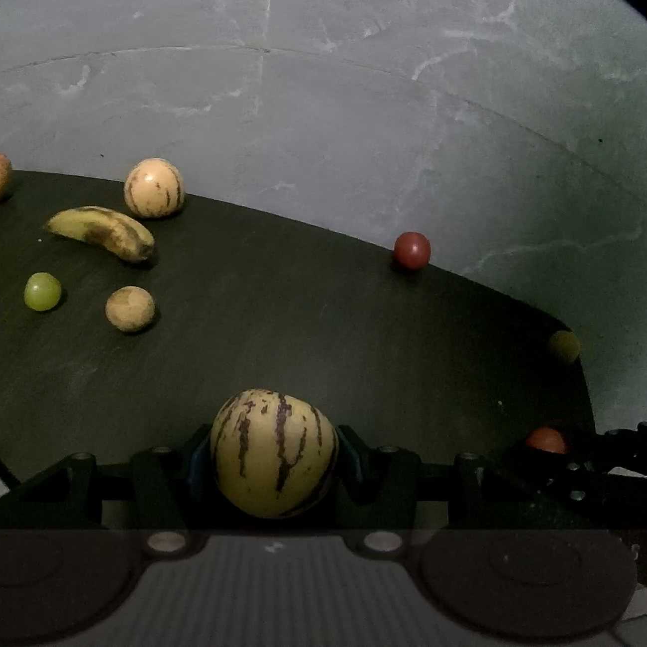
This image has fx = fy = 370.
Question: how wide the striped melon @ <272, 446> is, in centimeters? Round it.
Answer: 5 cm wide.

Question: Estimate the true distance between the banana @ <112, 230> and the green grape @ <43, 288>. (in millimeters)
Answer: 65 mm or so.

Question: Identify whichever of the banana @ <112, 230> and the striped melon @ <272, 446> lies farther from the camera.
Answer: My answer is the banana.

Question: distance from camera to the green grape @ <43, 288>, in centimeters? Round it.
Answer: About 20 cm from the camera.

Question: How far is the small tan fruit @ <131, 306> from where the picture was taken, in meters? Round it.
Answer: Approximately 0.19 m.

